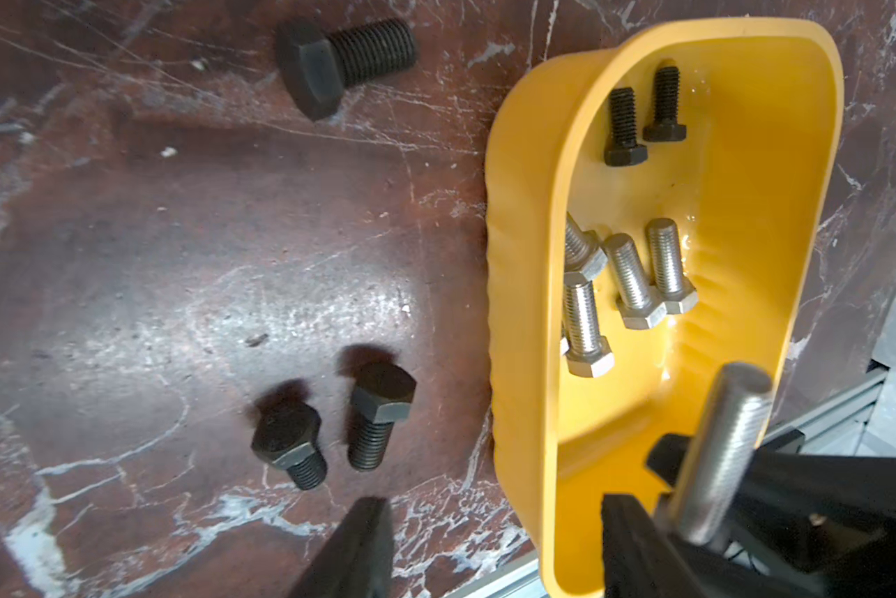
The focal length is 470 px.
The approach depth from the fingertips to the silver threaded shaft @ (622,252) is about 15.0cm.
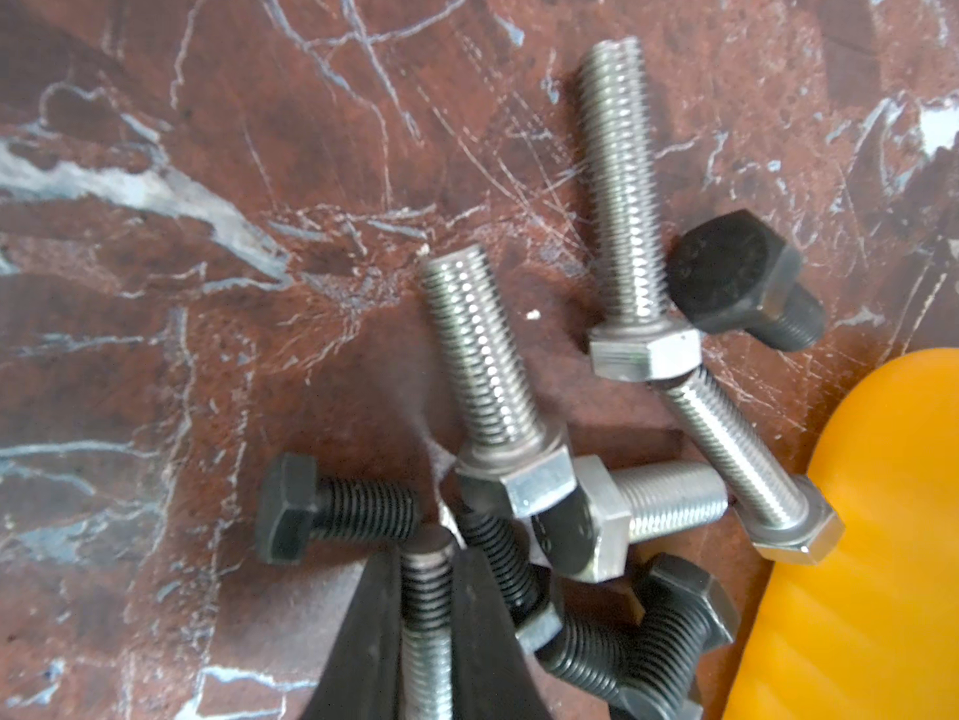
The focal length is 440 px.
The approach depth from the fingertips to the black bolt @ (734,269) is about 3.0cm.
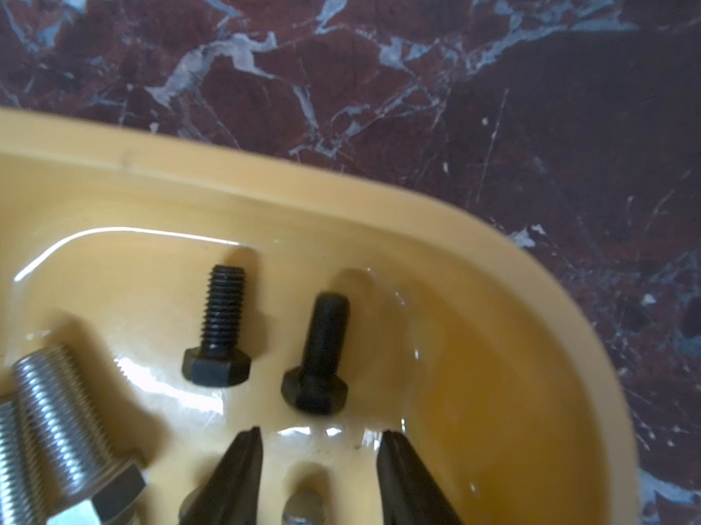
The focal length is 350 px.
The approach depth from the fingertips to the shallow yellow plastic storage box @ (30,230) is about 3.0cm.
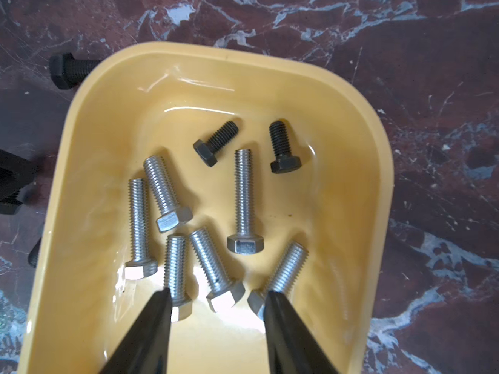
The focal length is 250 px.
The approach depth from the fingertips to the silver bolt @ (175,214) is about 7.1cm.
